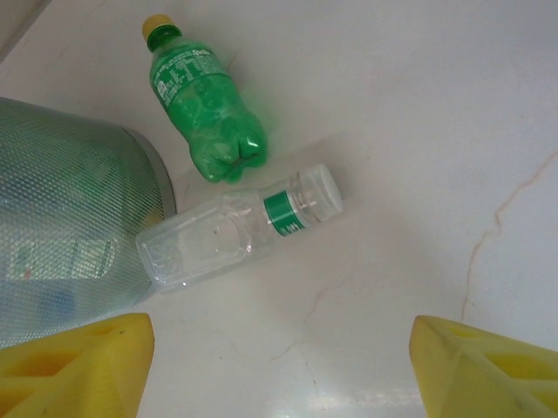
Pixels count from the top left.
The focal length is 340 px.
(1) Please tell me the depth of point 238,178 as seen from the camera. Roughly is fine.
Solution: approximately 288 mm
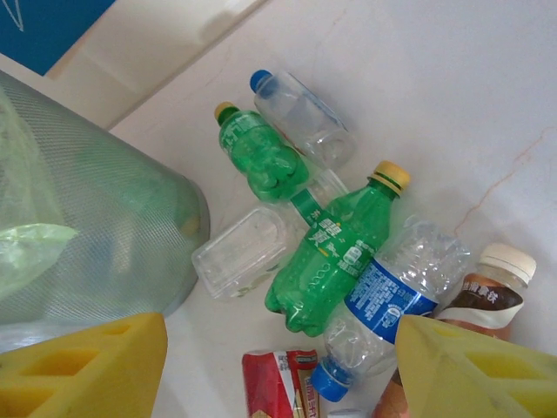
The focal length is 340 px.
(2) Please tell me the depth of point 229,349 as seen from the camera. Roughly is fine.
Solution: approximately 365 mm
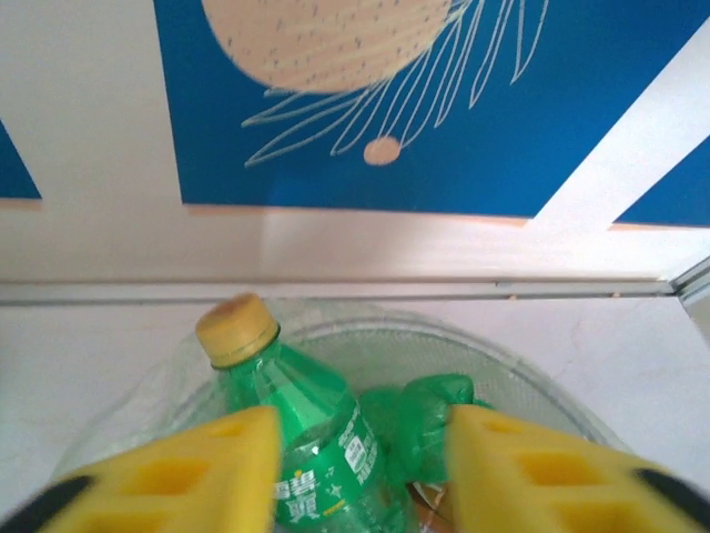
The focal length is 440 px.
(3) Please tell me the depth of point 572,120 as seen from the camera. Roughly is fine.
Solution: approximately 419 mm
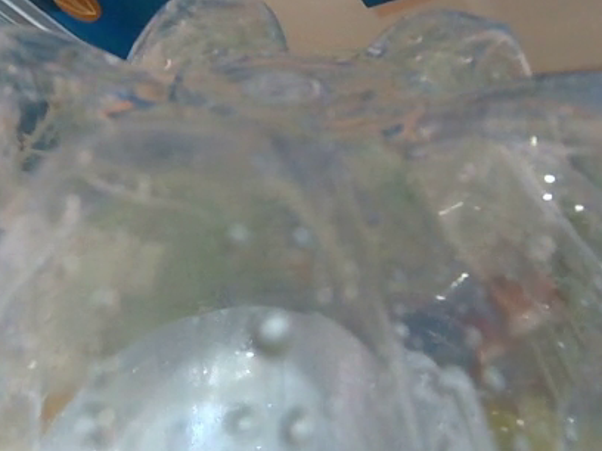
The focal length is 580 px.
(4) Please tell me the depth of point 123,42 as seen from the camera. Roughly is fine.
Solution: approximately 695 mm
